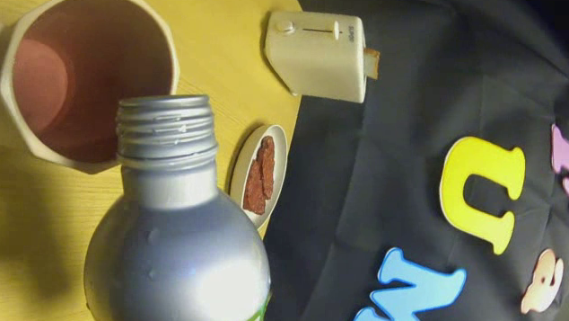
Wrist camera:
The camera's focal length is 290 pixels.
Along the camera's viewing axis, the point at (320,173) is 0.758 m out.
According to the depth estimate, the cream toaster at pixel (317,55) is 0.428 m from the camera.
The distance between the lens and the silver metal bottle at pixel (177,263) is 0.066 m.
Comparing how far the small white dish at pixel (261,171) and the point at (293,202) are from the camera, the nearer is the small white dish at pixel (261,171).
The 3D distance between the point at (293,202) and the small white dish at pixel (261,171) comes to 0.269 m.
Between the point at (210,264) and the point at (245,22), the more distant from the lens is the point at (245,22).
